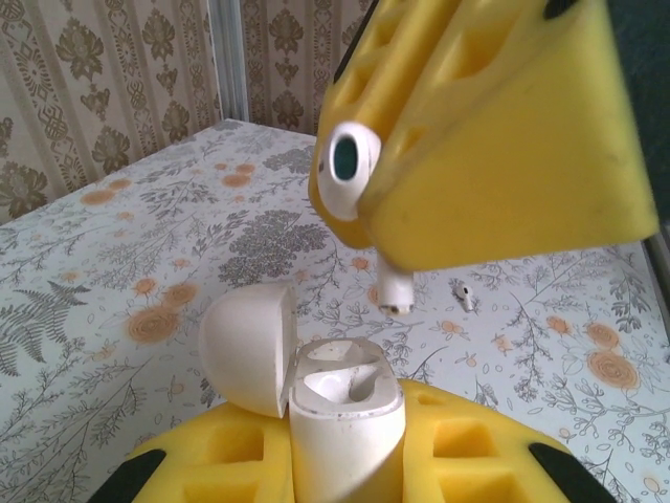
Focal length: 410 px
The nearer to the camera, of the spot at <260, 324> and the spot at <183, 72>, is the spot at <260, 324>.
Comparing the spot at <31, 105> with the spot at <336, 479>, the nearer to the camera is the spot at <336, 479>.
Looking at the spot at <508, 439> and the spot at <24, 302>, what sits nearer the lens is the spot at <508, 439>.
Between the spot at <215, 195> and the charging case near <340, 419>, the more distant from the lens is the spot at <215, 195>.
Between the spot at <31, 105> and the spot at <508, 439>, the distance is 62 cm.
